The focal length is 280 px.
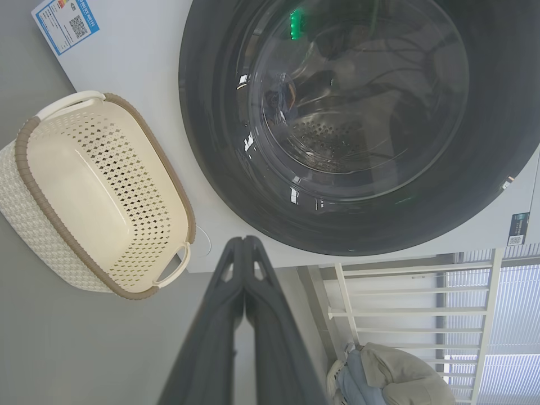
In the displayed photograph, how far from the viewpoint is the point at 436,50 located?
12.39 inches

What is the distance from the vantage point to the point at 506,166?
33.7cm

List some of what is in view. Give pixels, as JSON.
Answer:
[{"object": "white rack", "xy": [397, 292]}]

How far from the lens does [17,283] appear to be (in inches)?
12.74

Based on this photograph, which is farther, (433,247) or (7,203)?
(433,247)

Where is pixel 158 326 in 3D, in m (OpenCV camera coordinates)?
(-0.225, 0.253, 0.543)

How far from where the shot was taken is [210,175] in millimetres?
421

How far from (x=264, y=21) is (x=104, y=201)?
392 millimetres

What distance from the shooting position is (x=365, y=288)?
5.286 feet

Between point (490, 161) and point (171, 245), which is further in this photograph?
point (171, 245)

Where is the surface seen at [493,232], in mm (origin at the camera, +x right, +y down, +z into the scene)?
(340, 46, 432)

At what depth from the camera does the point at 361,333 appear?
167.2 centimetres

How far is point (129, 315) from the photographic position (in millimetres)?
479

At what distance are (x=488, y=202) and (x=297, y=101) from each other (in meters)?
0.28

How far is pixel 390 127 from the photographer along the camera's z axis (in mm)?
377

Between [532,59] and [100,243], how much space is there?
61.8 cm

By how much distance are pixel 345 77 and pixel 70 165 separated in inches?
17.24
